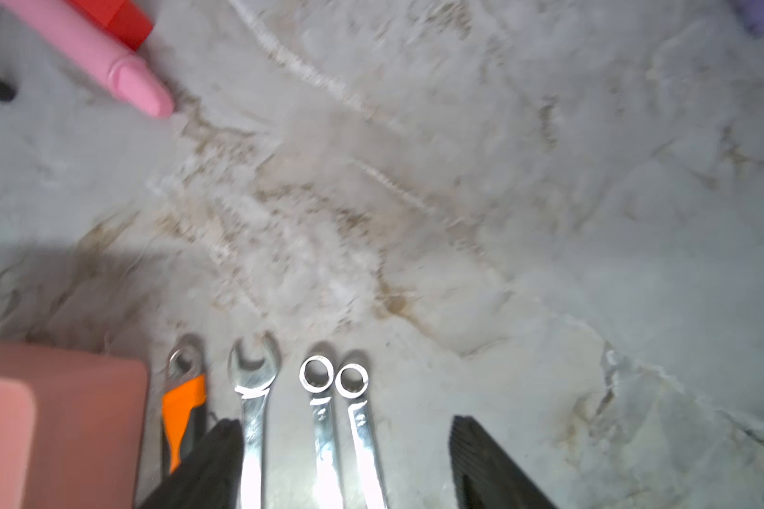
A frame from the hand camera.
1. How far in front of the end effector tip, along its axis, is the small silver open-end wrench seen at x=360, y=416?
80 millimetres from the fingertips.
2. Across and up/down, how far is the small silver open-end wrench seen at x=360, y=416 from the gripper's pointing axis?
You'd move 6 millimetres to the right and 95 millimetres down.
